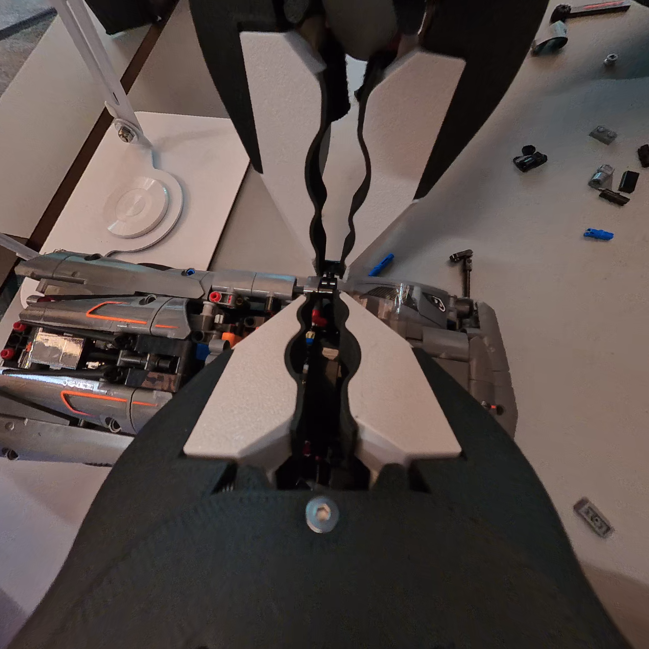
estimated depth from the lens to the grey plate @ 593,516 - 14.8cm
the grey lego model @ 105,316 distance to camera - 14.2cm
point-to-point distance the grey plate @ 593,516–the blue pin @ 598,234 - 17.5cm
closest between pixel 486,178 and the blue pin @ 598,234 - the blue pin @ 598,234
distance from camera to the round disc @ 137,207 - 23.9cm
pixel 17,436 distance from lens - 13.6cm
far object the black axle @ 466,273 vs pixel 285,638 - the black axle @ 466,273
